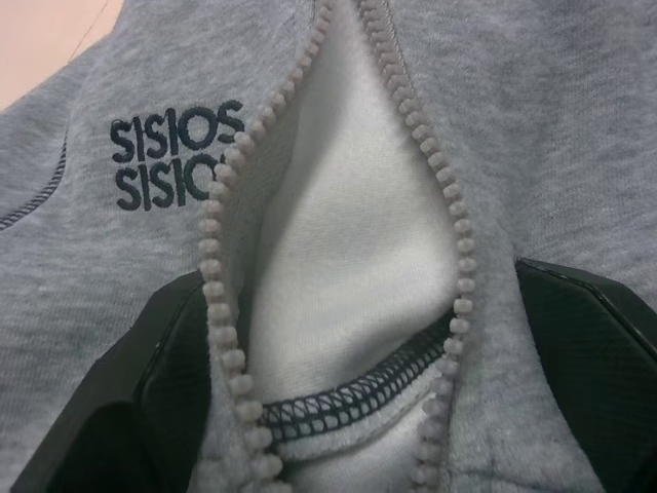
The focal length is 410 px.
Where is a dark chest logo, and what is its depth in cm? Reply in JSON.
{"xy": [154, 180], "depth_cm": 10.0}
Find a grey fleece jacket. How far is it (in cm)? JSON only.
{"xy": [537, 92], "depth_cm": 9.9}
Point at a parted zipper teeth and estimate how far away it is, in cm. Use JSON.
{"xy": [227, 354], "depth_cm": 6.8}
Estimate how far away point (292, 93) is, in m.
0.091
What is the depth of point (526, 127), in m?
0.097
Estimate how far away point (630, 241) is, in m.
0.089
